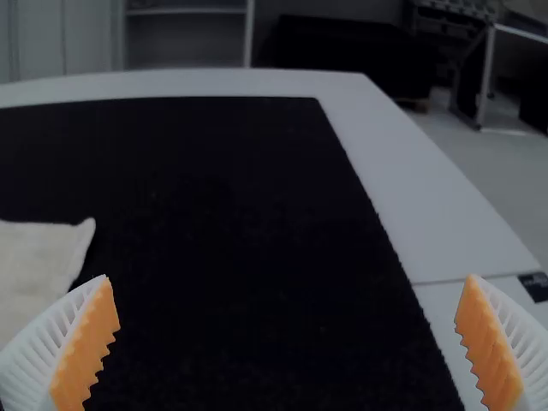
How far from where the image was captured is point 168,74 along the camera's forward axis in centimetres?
100.2

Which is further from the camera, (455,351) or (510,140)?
(510,140)

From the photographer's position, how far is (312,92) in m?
0.918

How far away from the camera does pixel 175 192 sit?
528mm

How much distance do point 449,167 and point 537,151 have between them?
265.5cm

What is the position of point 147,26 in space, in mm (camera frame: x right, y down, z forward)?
(-1110, -1570, 3539)

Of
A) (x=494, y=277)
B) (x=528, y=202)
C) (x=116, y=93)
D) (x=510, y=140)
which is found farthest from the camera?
(x=510, y=140)

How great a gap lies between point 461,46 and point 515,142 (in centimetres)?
122.5

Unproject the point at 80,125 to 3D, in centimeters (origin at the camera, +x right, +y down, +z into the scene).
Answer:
(-32.4, -14.5, 69.6)

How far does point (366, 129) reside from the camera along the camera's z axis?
2.503 ft

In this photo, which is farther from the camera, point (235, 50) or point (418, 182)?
point (235, 50)

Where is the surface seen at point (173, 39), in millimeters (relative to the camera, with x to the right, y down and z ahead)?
(-892, -1457, 3625)

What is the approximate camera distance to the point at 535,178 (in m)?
2.386

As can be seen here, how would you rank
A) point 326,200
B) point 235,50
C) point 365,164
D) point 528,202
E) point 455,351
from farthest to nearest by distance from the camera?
point 235,50
point 528,202
point 365,164
point 326,200
point 455,351

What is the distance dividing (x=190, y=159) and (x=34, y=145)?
0.265 m

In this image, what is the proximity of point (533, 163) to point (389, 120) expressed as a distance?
227.5cm

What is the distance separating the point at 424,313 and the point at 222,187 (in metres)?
0.274

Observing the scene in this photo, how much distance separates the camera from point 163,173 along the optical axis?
565 millimetres

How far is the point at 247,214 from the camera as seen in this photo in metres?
0.497

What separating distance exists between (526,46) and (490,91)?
1176mm

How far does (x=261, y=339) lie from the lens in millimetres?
347

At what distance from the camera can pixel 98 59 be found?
323.6cm

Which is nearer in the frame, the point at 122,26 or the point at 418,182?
the point at 418,182
